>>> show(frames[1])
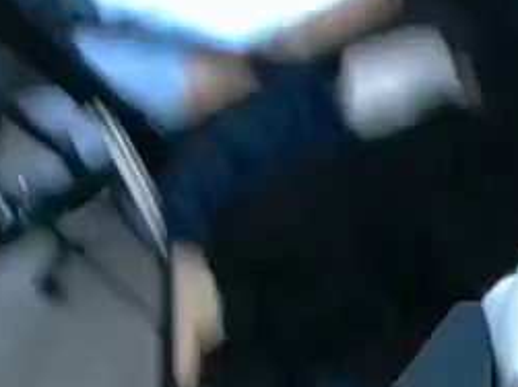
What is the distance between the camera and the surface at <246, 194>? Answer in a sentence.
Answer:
The camera sees the surface at <246, 194> at a depth of 63.0 centimeters.
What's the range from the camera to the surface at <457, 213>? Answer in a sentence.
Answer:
From the viewpoint of this photo, the surface at <457, 213> is 47.1 centimeters away.
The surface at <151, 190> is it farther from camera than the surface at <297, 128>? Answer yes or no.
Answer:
yes
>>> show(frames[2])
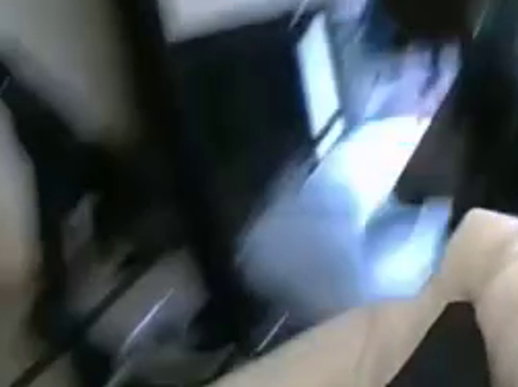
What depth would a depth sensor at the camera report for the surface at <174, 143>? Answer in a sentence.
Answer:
Measured from the camera, the surface at <174, 143> is 66.2 centimeters away.
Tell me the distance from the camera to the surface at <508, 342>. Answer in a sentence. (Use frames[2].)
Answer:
Looking through the camera, the surface at <508, 342> is about 8.0 centimeters away.
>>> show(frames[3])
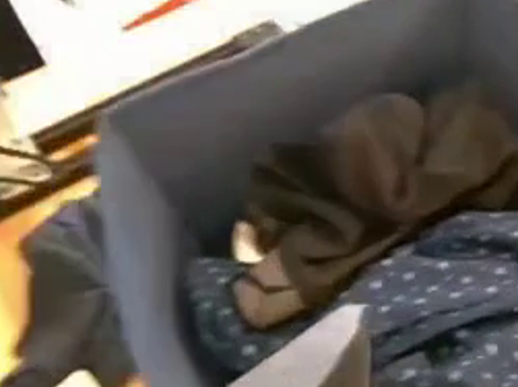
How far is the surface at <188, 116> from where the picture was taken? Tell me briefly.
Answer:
The surface at <188, 116> is at a depth of 41.6 centimeters.
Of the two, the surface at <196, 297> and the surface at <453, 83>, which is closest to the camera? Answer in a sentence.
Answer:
Of the surface at <196, 297> and the surface at <453, 83>, the lower depth value goes to the surface at <196, 297>.
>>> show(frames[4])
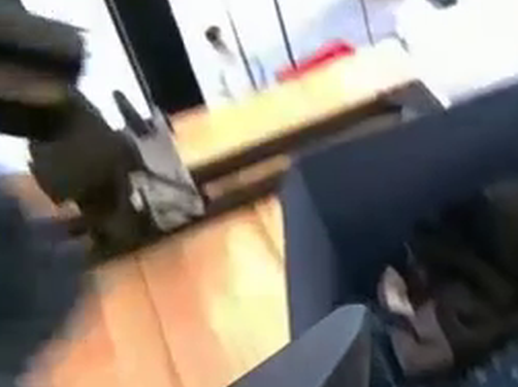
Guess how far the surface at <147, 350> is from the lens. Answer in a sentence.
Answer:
By my estimate, the surface at <147, 350> is 67.6 centimeters from the camera.
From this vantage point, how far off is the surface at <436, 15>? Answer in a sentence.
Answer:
The z-distance from the camera to the surface at <436, 15> is 232.6 centimeters.
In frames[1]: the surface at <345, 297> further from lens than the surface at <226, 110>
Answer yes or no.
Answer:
no
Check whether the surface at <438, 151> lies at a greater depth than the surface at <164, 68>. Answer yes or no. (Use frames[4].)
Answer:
no
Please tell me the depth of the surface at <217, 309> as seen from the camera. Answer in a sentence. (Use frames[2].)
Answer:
The photo places the surface at <217, 309> at a depth of 74.1 centimeters.
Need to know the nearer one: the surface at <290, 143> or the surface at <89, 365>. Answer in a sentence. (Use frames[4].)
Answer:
Looking at the surface at <290, 143> and the surface at <89, 365>, what sits nearer the lens is the surface at <89, 365>.
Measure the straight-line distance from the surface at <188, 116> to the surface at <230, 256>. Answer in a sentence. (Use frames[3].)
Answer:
Going straight from the surface at <188, 116> to the surface at <230, 256> covers 11.6 centimeters.
